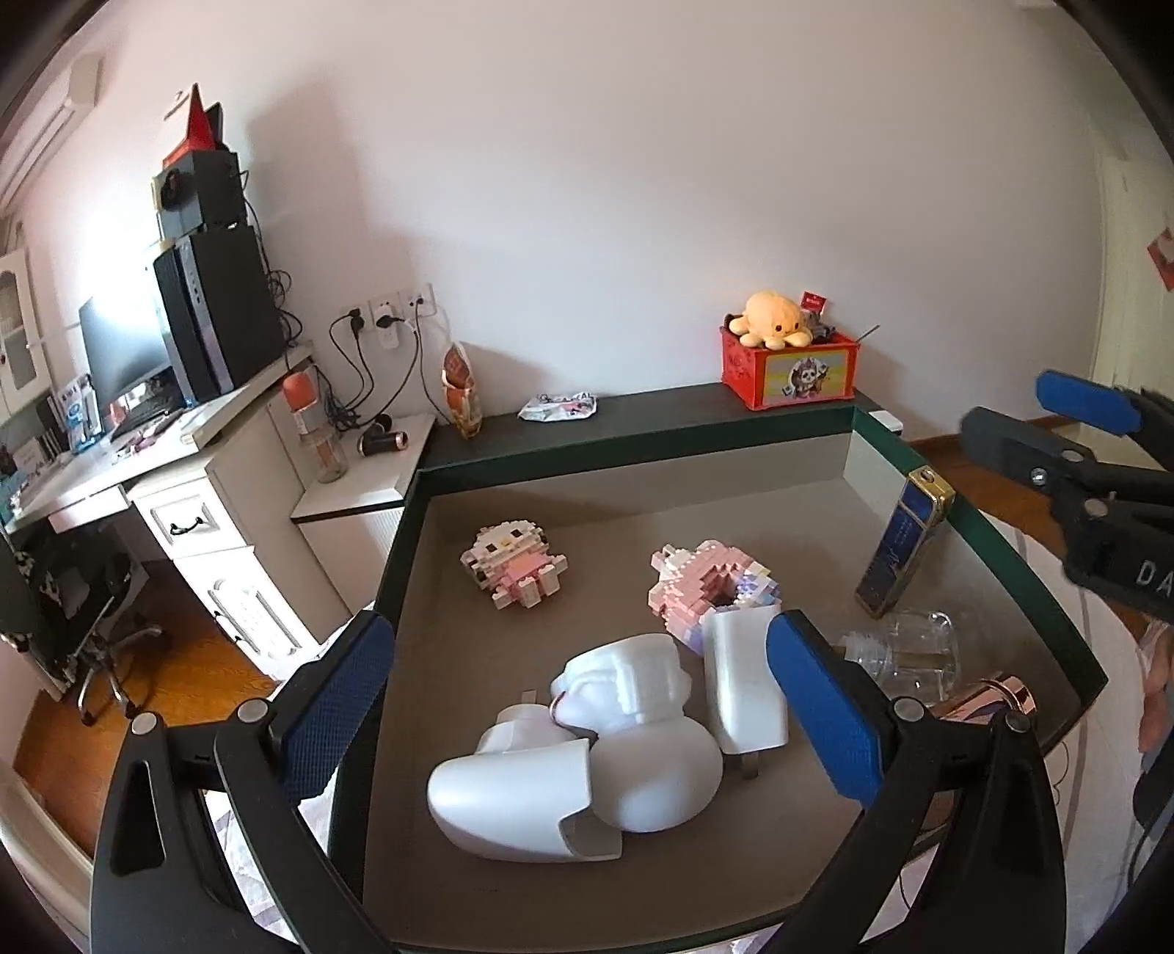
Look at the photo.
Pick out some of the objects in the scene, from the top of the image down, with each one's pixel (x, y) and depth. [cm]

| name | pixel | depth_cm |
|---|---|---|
| orange octopus plush | [770, 319] | 93.9 |
| red box | [764, 378] | 99.3 |
| clear bottle | [320, 439] | 90.0 |
| pink white block figure | [512, 561] | 22.6 |
| pink white block figure | [715, 576] | 19.5 |
| clear bottle | [916, 656] | 14.0 |
| white plastic toy | [747, 707] | 12.6 |
| white plastic toy | [654, 767] | 11.6 |
| white plastic toy | [524, 794] | 10.4 |

